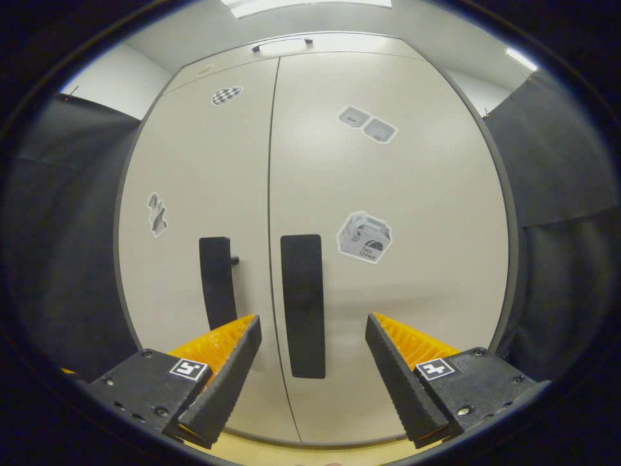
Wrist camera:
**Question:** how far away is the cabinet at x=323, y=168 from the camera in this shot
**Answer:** About 18.5 centimetres from the camera.

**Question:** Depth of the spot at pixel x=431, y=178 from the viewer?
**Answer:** About 17.0 centimetres from the camera.

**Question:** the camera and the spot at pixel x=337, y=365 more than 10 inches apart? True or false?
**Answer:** False.

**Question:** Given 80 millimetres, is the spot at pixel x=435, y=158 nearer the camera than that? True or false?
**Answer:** False.

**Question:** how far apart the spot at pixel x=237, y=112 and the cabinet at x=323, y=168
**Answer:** Somewhere around 14.7 centimetres.

